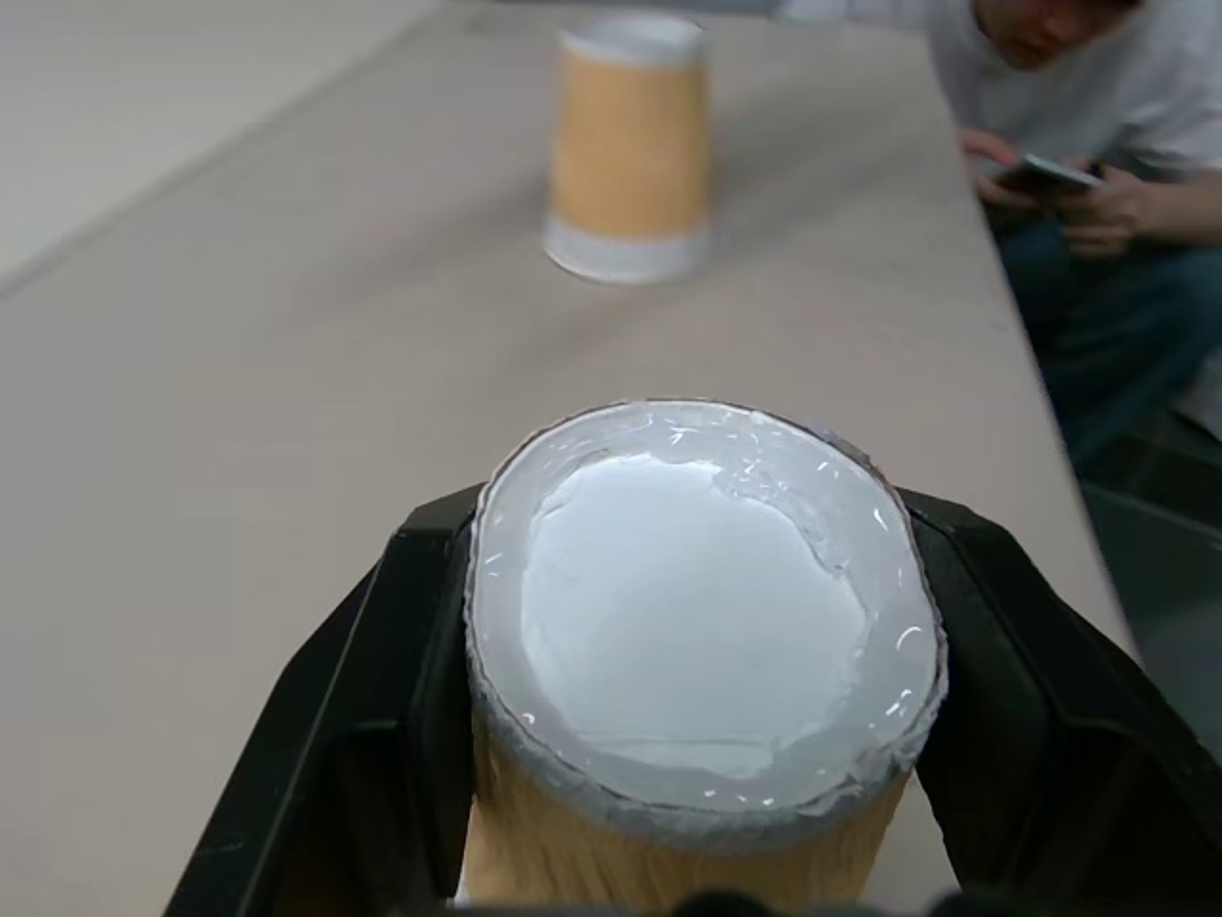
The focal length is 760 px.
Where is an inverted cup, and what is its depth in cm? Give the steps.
Location: (629, 148)
Opposite edges: (552, 143), (709, 153)
Size in pixels = √((709 - 552)² + (153 - 143)²) = 157 px
Actual size ≈ 6.0 cm
Distance from the camera = focal length · actual size / size in pixels = 760 · 6.0 / 157 = 29.0 cm
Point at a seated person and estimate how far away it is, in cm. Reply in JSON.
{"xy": [1081, 115], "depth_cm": 90.5}
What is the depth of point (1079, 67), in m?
0.883
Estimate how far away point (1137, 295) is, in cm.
86.6
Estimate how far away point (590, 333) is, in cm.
27.1
